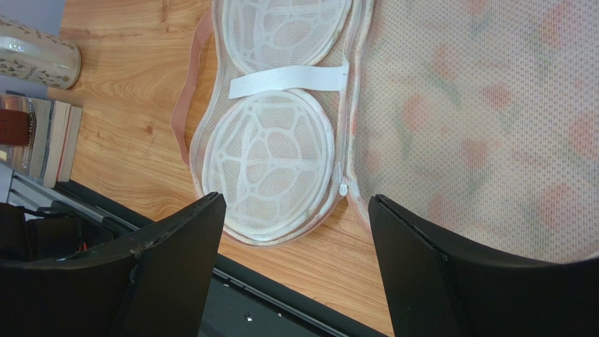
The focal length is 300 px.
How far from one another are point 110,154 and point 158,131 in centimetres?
11.6

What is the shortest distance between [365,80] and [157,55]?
312mm

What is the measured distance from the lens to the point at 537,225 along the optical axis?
200 millimetres

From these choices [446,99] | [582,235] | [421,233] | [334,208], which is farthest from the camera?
[334,208]

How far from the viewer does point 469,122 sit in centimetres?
22.6

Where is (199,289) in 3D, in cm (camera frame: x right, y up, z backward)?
(-3.8, -4.8, -11.7)

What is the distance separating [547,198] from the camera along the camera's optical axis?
0.654 feet

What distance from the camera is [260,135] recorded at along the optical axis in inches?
12.22

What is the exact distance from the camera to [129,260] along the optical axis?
0.231 ft

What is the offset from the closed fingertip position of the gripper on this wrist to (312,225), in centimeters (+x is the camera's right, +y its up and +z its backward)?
(1.5, -3.2, -11.0)

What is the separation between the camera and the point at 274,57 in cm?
31.3

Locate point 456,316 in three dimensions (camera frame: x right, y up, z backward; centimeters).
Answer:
(3.6, -3.3, -6.7)

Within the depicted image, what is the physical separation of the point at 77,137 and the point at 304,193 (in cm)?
46.5

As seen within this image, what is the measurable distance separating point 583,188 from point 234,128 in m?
0.29

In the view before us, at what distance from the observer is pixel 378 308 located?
0.813ft

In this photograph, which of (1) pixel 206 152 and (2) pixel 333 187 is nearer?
(2) pixel 333 187

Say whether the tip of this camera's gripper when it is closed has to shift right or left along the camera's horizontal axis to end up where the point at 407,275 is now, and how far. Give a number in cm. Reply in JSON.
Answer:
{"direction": "right", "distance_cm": 3.6}

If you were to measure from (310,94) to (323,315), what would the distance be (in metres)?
0.20

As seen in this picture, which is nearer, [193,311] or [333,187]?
[193,311]

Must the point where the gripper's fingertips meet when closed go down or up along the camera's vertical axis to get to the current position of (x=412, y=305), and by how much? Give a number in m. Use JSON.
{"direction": "down", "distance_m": 0.026}

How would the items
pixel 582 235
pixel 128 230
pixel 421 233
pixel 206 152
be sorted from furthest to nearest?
pixel 128 230, pixel 206 152, pixel 582 235, pixel 421 233

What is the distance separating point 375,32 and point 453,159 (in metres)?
0.13

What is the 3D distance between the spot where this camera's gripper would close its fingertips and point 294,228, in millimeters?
111

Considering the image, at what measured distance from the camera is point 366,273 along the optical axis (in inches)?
10.05

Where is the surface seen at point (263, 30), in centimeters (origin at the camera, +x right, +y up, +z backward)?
(-3.5, 14.8, -32.4)

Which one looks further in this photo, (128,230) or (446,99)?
(128,230)

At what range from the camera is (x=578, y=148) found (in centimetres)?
19.4
